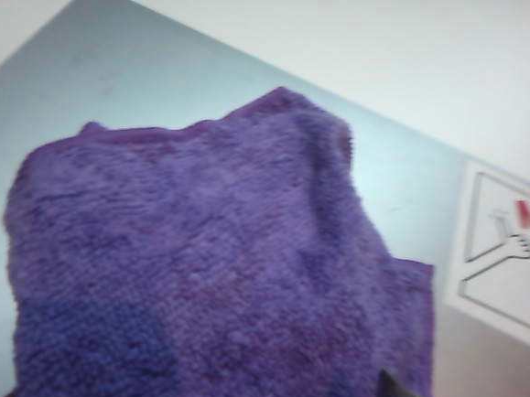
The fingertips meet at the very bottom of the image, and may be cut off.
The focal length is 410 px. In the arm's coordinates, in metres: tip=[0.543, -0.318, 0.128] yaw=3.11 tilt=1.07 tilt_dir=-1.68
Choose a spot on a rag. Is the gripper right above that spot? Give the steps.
Rag: pixel (207, 294)
Spot straight below the gripper: (209, 392)
Gap right in the picture ~ -0.002 m
Gap up in the picture ~ 0.025 m
Picture right, in the arm's axes = (cos(yaw), sin(yaw)) = (cos(3.11), sin(3.11)) = (-1.000, 0.032)
Picture up, in the arm's axes = (-sin(yaw), cos(yaw)) = (-0.032, -1.000)
Move = gap right * picture right + gap up * picture up = -0.002 * (-1.000, 0.032) + 0.025 * (-0.032, -1.000) = (0.001, -0.025) m
Goal = tip + move = (0.543, -0.318) + (0.001, -0.025) = (0.544, -0.343) m
Length of the move = sqrt(0.001**2 + (-0.025)**2) = 0.025 m
Lined up (within 0.02 m)? 0.025 >= 0.02, so no
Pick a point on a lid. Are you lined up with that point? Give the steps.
Lid: pixel (99, 73)
Spot straight below the gripper: (209, 392)
Gap right in the picture ~ -0.062 m
Gap up in the picture ~ 0.149 m
Picture right, in the arm's axes = (cos(yaw), sin(yaw)) = (cos(3.11), sin(3.11)) = (-1.000, 0.032)
Picture up, in the arm's axes = (-sin(yaw), cos(yaw)) = (-0.032, -1.000)
Move = gap right * picture right + gap up * picture up = -0.062 * (-1.000, 0.032) + 0.149 * (-0.032, -1.000) = (0.057, -0.151) m
Goal = tip + move = (0.543, -0.318) + (0.057, -0.151) = (0.600, -0.469) m
Length of the move = sqrt(0.057**2 + (-0.151)**2) = 0.161 m
Lined up (within 0.02 m)? 0.161 >= 0.02, so no
